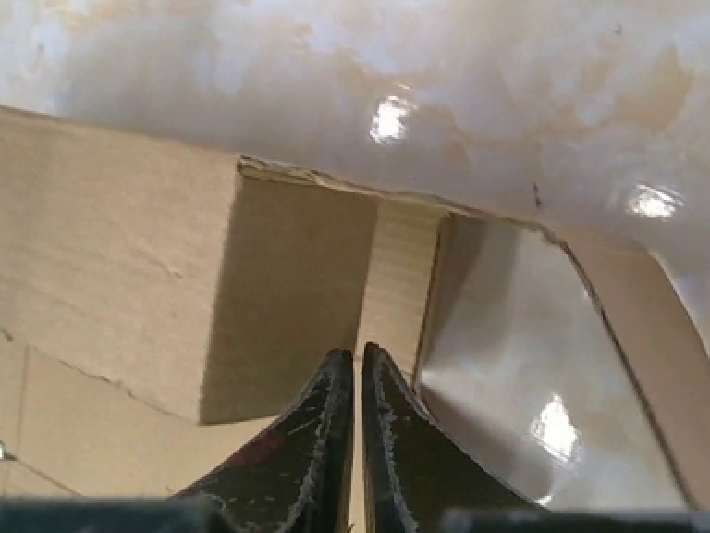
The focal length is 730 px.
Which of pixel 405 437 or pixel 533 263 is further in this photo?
pixel 533 263

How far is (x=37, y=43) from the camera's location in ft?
0.954

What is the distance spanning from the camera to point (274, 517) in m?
0.069

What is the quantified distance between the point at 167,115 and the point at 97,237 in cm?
12.3

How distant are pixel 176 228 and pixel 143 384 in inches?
1.19

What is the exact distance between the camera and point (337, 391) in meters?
0.117

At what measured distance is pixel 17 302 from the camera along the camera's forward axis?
0.158m

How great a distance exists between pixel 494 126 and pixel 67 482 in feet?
0.717

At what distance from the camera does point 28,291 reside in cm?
15.5

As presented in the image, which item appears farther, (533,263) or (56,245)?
(533,263)

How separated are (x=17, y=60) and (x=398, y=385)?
0.252 metres

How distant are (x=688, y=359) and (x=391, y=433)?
0.340 feet

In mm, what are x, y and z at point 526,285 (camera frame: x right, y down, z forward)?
(45, 5, 191)

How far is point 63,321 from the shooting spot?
0.491 ft

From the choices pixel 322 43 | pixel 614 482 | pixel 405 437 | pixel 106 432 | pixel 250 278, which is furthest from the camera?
pixel 106 432

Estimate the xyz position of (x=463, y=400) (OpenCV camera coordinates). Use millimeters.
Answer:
(30, 37, 202)

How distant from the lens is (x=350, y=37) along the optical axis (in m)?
0.216

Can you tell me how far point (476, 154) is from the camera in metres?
0.197

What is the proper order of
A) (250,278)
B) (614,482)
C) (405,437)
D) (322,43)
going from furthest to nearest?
1. (322,43)
2. (614,482)
3. (250,278)
4. (405,437)

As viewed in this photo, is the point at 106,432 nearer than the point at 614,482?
No

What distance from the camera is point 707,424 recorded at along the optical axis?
6.60 inches

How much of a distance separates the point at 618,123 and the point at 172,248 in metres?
0.112

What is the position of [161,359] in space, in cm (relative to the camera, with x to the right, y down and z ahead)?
(-3.6, 1.7, 13.5)
